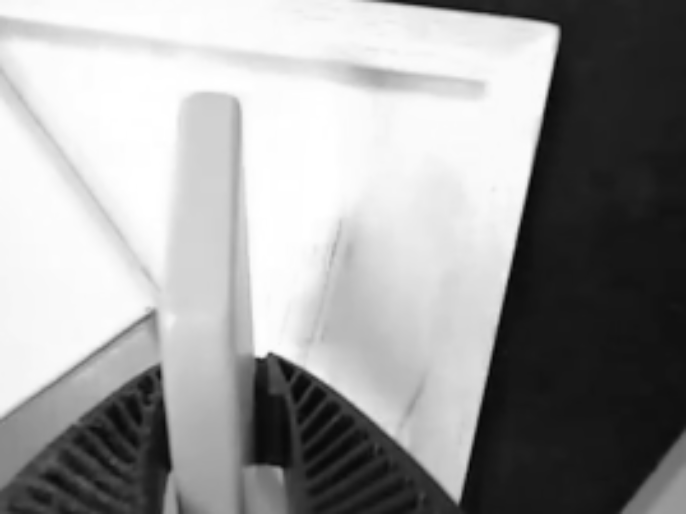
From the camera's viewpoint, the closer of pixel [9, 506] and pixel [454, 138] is pixel [9, 506].
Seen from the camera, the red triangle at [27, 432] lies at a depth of 0.147 meters.
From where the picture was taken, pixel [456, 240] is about 0.135 meters away.
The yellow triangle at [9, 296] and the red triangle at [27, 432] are 0.030 meters apart.
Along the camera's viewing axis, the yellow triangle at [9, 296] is 0.141 meters out.
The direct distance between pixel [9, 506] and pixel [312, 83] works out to 0.087 meters.
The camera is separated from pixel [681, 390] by 0.139 meters.
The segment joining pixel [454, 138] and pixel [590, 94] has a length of 0.024 meters.
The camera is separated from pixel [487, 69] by 0.131 meters.
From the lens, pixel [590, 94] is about 0.133 meters away.
